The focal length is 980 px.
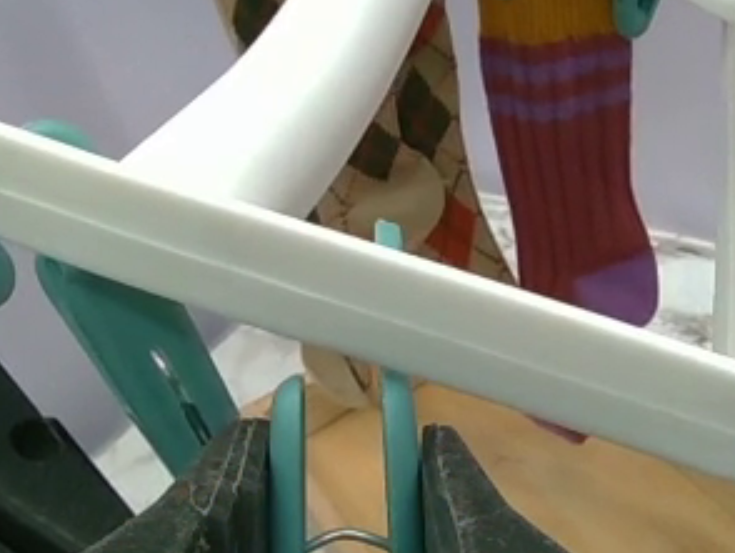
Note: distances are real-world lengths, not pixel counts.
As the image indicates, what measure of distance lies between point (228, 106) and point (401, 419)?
2.20 inches

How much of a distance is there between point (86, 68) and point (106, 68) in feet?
0.061

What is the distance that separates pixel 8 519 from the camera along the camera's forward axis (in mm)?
179

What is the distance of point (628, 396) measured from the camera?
12.0 cm

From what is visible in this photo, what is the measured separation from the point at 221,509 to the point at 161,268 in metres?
0.036

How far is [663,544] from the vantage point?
2.005ft

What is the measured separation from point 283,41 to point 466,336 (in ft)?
0.231

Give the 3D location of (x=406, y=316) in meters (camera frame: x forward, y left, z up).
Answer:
(0.123, -0.005, -0.005)

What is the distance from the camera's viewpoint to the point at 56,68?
2.459ft

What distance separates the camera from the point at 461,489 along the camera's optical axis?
0.365ft

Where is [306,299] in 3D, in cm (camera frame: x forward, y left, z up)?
(12.5, 0.8, -0.3)

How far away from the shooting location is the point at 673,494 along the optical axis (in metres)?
0.637

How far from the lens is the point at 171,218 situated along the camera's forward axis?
0.126 meters

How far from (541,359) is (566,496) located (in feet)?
1.852

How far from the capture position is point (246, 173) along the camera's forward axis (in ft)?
0.461

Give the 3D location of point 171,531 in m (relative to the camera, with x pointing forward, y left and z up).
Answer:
(0.099, 0.020, -0.026)

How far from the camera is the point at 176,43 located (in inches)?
32.71

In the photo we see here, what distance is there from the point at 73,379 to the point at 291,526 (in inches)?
29.07
